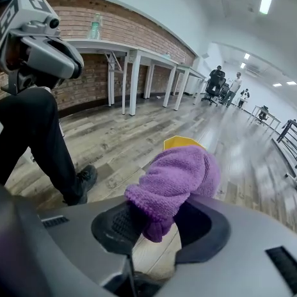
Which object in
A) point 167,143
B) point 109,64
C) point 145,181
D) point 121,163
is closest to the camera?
point 145,181

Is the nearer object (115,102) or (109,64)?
(109,64)

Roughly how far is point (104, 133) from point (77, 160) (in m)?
0.344

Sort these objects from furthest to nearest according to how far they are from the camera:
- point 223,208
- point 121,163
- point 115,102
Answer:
point 115,102 > point 121,163 > point 223,208

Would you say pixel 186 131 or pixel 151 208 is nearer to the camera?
pixel 151 208

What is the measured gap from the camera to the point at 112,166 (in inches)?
25.03

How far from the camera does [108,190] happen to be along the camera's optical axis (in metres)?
0.521

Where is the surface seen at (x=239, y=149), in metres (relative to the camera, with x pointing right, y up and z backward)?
(1.214, -0.025, -0.980)

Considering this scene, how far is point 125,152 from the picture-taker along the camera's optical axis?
2.412 feet

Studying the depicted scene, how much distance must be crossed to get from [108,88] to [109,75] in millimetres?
172

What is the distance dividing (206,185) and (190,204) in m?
0.033

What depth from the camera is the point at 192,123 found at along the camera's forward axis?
4.260ft

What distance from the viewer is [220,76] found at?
78.36 inches

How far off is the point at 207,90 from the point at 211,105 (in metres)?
0.544

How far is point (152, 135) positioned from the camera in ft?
3.081

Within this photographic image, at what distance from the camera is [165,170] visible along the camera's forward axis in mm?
87

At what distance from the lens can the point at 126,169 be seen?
0.630 m

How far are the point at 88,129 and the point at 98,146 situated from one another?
0.941ft

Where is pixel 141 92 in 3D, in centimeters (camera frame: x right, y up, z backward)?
(-15.4, 110.0, -175.0)

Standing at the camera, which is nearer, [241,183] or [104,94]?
[241,183]

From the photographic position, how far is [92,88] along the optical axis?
3.567 feet

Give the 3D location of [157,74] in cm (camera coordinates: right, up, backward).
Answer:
(15.5, 153.5, -170.0)

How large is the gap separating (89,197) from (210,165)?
60.3cm
